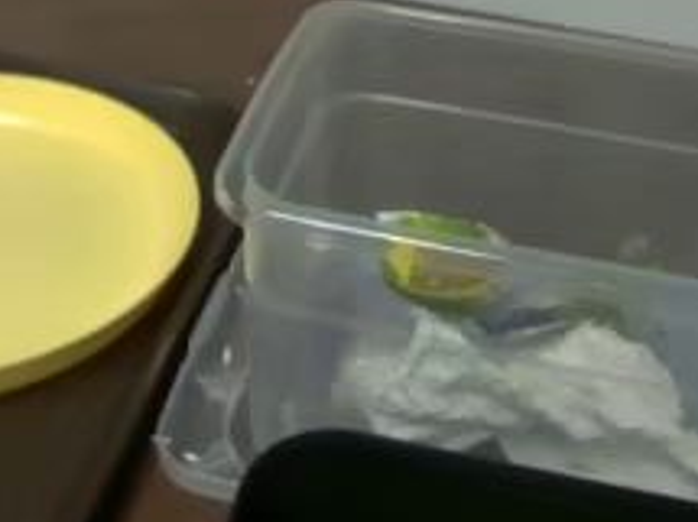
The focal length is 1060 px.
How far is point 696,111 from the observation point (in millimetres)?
345

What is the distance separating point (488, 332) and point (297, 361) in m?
0.055

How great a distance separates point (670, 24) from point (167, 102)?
0.952 ft

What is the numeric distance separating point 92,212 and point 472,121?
0.487ft

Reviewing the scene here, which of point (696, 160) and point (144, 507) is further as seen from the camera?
point (696, 160)

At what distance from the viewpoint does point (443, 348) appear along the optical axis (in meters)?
0.281

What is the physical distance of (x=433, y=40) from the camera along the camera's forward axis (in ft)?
1.126

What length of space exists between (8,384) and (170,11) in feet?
0.959

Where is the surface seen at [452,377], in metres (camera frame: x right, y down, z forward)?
(0.027, 0.030, 0.283)

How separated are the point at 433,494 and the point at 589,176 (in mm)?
139

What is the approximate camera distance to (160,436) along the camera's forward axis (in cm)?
31.3

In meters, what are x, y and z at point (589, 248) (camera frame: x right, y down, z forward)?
(0.086, -0.005, 0.381)

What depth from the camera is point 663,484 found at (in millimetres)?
292

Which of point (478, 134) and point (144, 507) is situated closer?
point (144, 507)

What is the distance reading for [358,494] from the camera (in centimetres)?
28.1

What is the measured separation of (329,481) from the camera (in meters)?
0.279

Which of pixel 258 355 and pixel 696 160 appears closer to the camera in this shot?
pixel 258 355

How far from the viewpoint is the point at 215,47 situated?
1.753 feet

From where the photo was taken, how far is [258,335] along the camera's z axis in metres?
0.294

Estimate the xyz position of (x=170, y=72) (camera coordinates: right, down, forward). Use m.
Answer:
(-0.087, -0.092, 0.507)

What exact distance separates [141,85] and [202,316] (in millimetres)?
167
